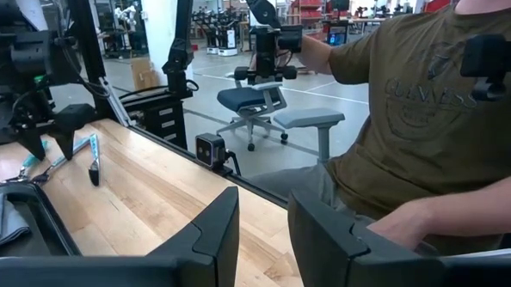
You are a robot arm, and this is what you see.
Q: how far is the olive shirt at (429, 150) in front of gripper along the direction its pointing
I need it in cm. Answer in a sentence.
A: To be level with the olive shirt at (429, 150), the gripper must still advance 31 centimeters.
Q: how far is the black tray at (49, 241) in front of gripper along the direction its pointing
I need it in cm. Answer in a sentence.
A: To be level with the black tray at (49, 241), the gripper must still advance 16 centimeters.
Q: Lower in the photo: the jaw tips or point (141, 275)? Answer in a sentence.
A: Point (141, 275) is lower in the photo.
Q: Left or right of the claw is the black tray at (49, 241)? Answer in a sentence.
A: Relative to the end effector, the black tray at (49, 241) falls on the left.
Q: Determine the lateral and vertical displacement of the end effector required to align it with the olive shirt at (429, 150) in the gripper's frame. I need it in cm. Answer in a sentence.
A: To center the olive shirt at (429, 150) on the tool axis, the gripper moves 29 centimeters right and 9 centimeters down.
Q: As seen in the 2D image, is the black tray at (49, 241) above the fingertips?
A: No.
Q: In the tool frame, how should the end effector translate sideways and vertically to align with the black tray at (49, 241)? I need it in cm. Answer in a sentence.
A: The sideways and vertical offset from the gripper's axis to the black tray at (49, 241) is 23 centimeters left and 15 centimeters down.
